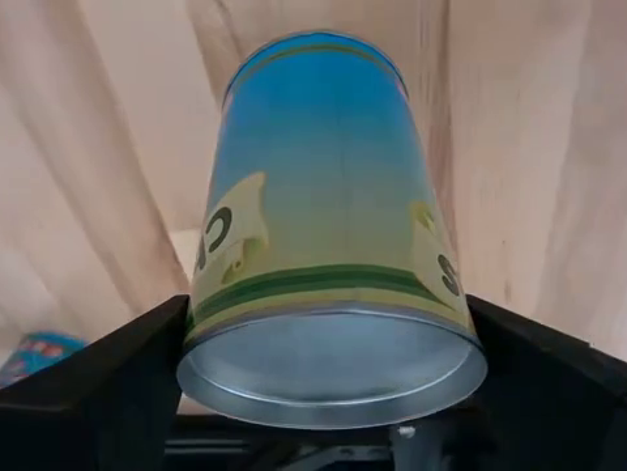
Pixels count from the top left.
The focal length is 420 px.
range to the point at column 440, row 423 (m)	0.268
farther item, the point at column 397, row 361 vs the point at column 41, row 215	point at column 41, row 215
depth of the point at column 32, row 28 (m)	0.161
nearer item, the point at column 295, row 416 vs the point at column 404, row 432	point at column 295, row 416
